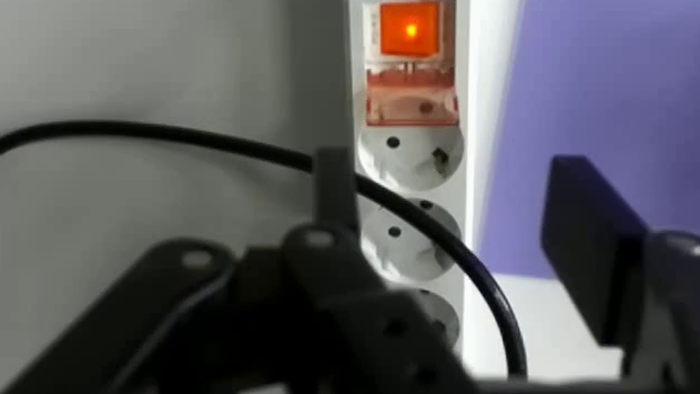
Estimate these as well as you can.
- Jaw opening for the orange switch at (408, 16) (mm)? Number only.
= 21
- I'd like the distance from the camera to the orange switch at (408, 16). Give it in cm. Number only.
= 29.1
